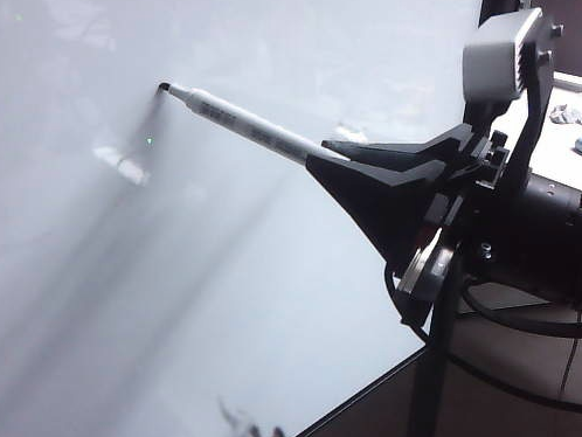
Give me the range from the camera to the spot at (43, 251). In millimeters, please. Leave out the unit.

327

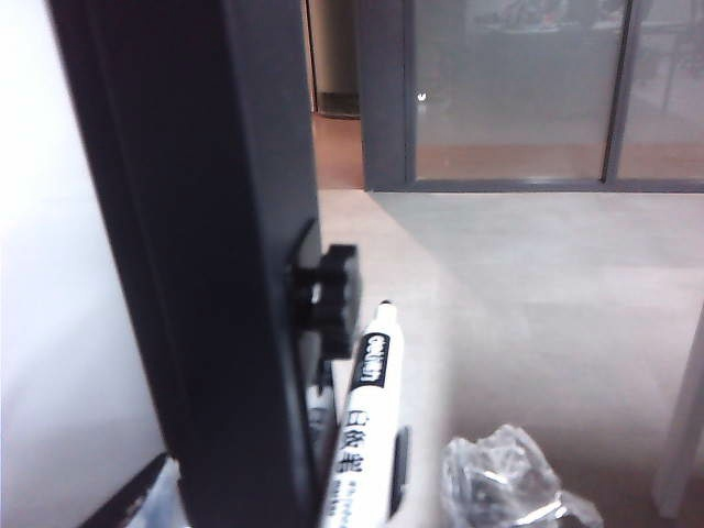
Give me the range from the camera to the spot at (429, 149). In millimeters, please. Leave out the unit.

2467

